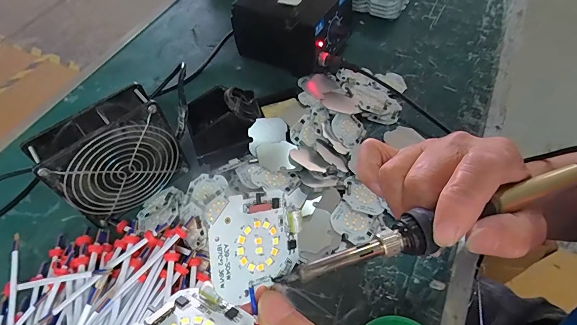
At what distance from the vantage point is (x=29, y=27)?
74.05 inches

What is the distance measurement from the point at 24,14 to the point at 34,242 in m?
2.17

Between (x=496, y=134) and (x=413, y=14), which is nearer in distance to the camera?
(x=496, y=134)

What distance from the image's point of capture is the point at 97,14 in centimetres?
196.4

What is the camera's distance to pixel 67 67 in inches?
65.61

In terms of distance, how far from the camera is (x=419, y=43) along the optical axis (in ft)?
1.77

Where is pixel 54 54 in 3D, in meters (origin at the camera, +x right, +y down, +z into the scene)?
(-1.186, -0.546, 1.749)

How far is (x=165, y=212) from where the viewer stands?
14.81 inches

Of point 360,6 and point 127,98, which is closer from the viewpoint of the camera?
point 127,98

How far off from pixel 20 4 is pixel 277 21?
233.2 cm

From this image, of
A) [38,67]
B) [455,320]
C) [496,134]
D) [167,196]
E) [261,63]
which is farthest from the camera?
[38,67]

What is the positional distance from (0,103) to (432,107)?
72.67 inches

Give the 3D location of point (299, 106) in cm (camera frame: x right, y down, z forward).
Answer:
(1.4, -7.1, 44.1)

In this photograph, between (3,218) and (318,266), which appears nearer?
(318,266)

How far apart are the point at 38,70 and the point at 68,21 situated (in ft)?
1.33

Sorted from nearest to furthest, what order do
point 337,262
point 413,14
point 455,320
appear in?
point 337,262 < point 455,320 < point 413,14

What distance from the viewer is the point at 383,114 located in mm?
449

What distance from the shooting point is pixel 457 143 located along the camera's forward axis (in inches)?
7.90

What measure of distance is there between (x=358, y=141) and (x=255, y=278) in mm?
308

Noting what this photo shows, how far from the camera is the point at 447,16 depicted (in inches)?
22.73

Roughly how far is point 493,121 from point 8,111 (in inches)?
70.57

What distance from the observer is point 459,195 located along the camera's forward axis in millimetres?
156

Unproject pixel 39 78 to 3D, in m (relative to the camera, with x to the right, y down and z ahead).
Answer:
(-1.174, -0.397, 1.628)
